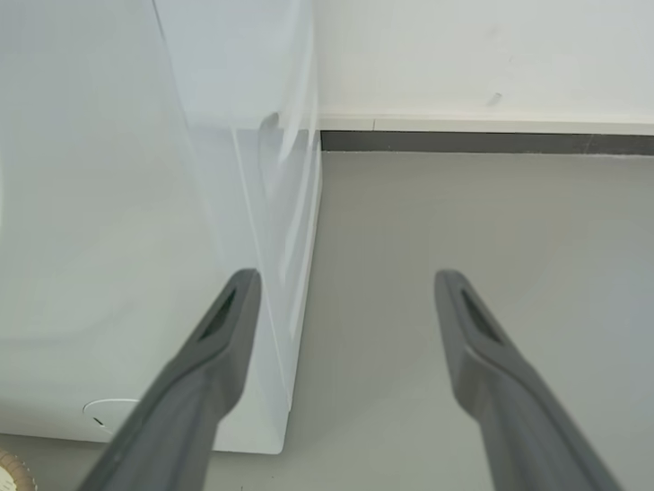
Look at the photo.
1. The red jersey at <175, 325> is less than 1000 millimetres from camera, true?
not visible
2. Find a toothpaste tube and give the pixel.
not in this picture
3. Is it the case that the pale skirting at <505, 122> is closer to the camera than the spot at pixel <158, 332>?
no
